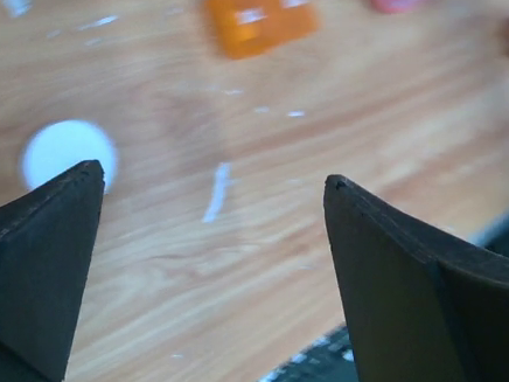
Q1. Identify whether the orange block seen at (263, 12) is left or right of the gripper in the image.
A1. right

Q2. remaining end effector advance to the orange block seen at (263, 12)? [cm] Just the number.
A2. 12.2

